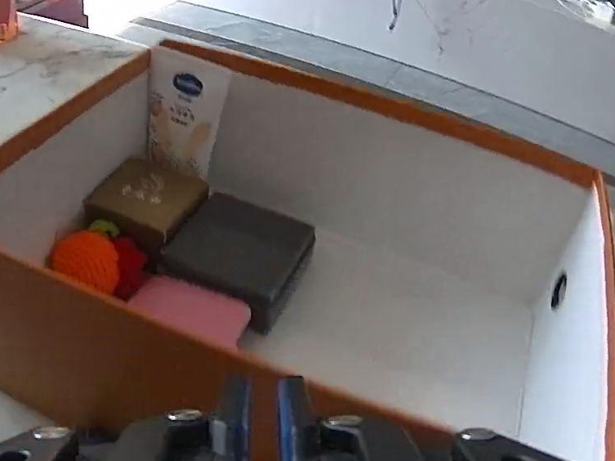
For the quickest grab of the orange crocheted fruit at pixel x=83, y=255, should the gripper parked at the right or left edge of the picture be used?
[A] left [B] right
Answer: [A]
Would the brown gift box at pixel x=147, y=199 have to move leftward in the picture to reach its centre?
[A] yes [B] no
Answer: [B]
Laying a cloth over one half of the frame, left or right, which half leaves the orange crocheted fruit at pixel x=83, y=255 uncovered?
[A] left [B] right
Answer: [B]
